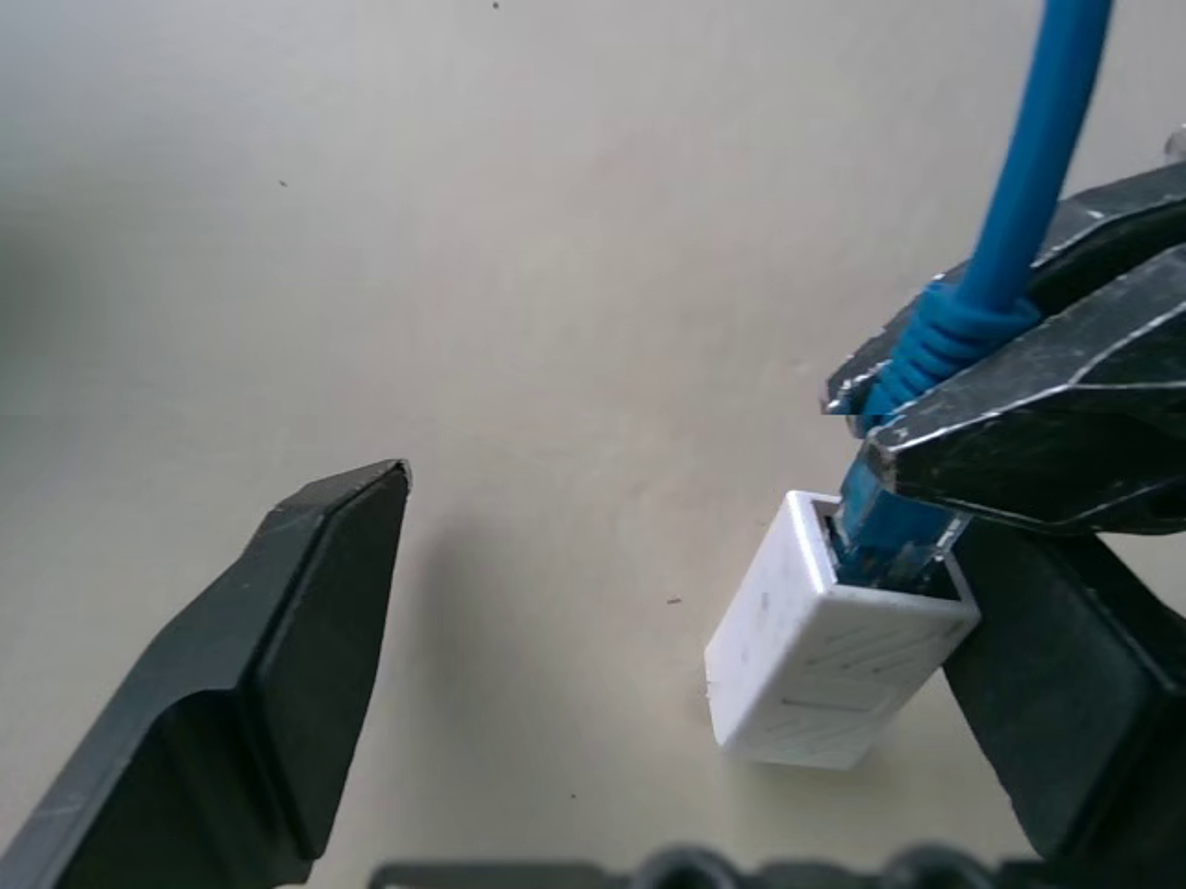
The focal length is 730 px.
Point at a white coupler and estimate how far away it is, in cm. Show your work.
Location: (834, 639)
Edges: (733, 598), (914, 692)
Apparent span = sqrt((914 - 733)^2 + (692 - 598)^2) = 204 px
Physical span: about 2.4 cm
Depth = focal length * physical span / apparent span = 730 * 2.4 / 204 = 8.6 cm
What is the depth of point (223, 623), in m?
0.063
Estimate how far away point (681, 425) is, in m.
0.122
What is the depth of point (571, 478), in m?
0.115
